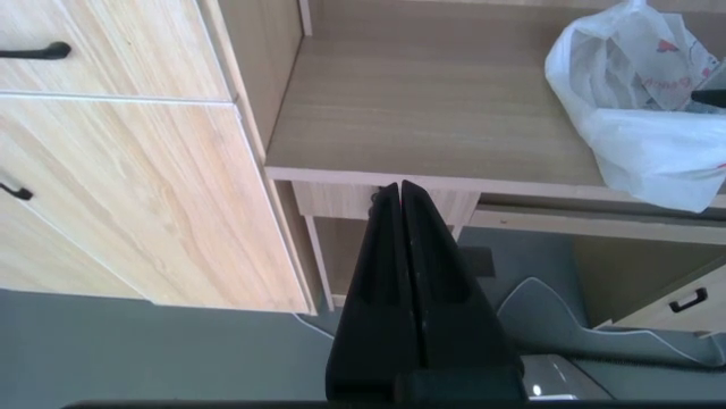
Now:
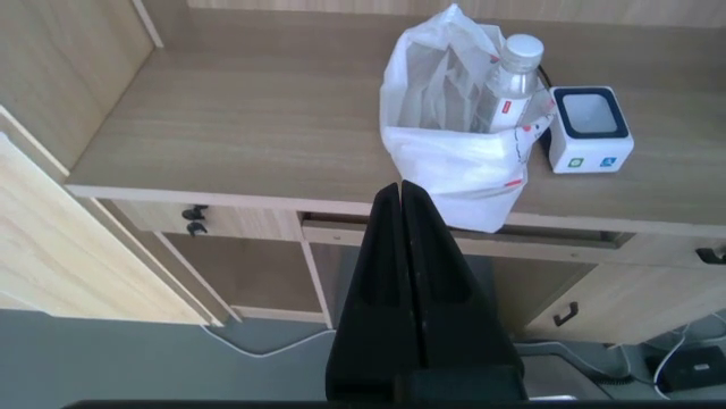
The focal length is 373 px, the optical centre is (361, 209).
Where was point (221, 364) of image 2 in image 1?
[317, 352]
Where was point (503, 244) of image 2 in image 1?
[671, 228]
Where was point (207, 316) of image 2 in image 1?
[309, 304]
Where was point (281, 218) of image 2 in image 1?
[460, 201]
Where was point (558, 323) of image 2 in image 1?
[676, 309]
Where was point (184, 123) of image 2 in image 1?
[360, 108]
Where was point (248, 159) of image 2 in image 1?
[438, 143]
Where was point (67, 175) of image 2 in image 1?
[264, 157]
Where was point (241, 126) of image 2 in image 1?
[418, 111]
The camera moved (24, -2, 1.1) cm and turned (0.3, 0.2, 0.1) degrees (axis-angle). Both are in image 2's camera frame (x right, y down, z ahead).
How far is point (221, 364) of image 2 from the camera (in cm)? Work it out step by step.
In image 1: (317, 352)
Lens distortion: small
With the camera's turn undone = (317, 352) rotated by (-0.3, -0.2, -0.1) degrees = (316, 354)
Disparity in x = 316 - 221 = 95 px
Pixels from centre = 316 - 361 = -45 px
Depth = (focal length * move right - pixels from centre * move ahead) / disparity = (373 * 24 - (-45) * 1.1) / 95 = (8952 - (-49.5)) / 95 = 9001.5 / 95 = 94.8 cm
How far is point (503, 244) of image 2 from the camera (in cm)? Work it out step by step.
In image 1: (671, 228)
Lens distortion: small
With the camera's turn undone = (671, 228) rotated by (-0.3, -0.2, -0.1) degrees = (669, 229)
Disparity in x = 669 - 503 = 166 px
Pixels from centre = 669 - 361 = 308 px
Depth = (focal length * move right - pixels from centre * move ahead) / disparity = (373 * 24 - 308 * 1.1) / 166 = (8952 - 338.8) / 166 = 8613.2 / 166 = 51.9 cm
